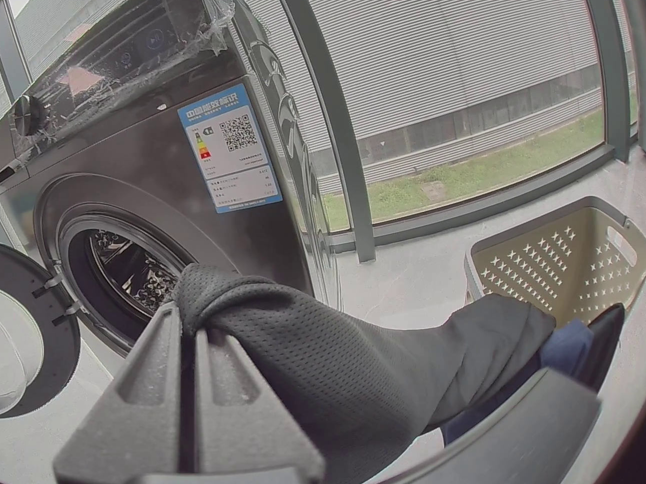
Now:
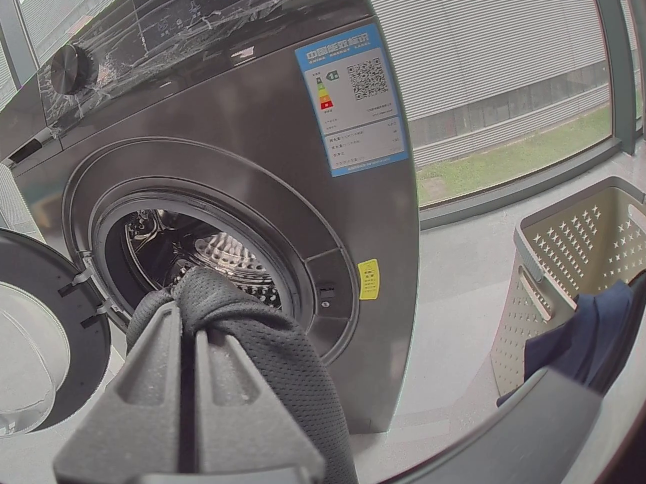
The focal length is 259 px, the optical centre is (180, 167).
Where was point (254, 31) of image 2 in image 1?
[145, 95]
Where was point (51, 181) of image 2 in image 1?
[24, 200]
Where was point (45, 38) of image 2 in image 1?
[39, 50]
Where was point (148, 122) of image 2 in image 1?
[83, 161]
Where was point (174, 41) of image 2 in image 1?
[91, 101]
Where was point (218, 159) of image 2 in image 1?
[134, 193]
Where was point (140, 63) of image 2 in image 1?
[72, 116]
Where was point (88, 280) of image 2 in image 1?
[58, 284]
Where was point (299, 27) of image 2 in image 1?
[178, 91]
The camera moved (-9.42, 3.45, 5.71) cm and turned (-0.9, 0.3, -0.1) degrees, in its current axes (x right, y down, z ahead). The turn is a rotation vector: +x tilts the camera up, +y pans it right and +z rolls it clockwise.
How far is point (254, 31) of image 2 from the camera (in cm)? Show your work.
Match in image 1: (145, 95)
Lens distortion: too large to triangulate
Depth by eye ~ 18.8 cm
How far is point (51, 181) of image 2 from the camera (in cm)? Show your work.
Match in image 1: (24, 200)
Lens distortion: too large to triangulate
Depth by eye ~ 39.0 cm
